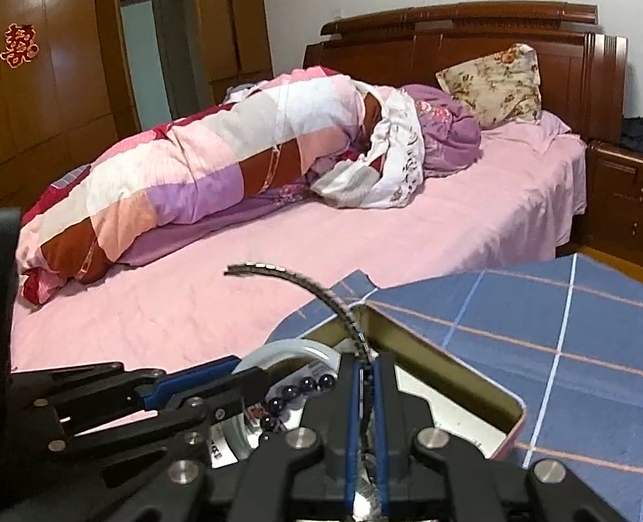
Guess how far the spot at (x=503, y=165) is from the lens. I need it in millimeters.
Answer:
1069
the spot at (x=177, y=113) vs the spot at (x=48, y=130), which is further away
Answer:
spot at (x=177, y=113)
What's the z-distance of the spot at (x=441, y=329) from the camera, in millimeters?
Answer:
305
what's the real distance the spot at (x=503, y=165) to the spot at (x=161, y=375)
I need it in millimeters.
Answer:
1165
